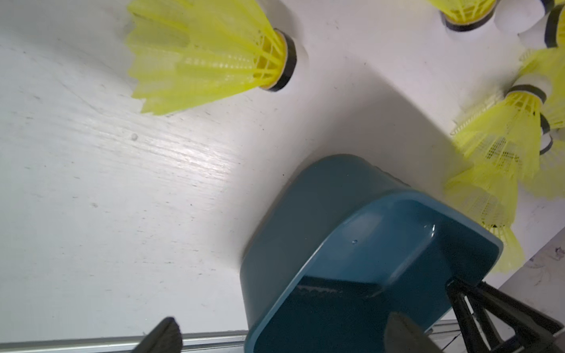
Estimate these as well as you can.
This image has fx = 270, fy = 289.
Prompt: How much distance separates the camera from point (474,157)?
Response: 24.6 centimetres

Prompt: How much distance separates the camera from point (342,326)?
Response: 27.0 centimetres

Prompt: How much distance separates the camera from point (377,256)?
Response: 29.7 centimetres

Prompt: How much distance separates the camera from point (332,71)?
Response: 15.9 centimetres

